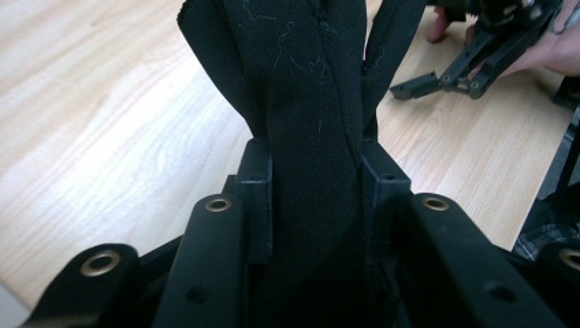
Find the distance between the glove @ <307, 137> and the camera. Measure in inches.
3.6 in.
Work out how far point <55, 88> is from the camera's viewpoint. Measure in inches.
9.7 in.
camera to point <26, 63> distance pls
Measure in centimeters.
25.0 cm.
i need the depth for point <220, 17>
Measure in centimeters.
9.8 cm.
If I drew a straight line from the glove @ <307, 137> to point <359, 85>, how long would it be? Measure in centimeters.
2.5 cm.
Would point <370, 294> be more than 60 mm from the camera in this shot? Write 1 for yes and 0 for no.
1
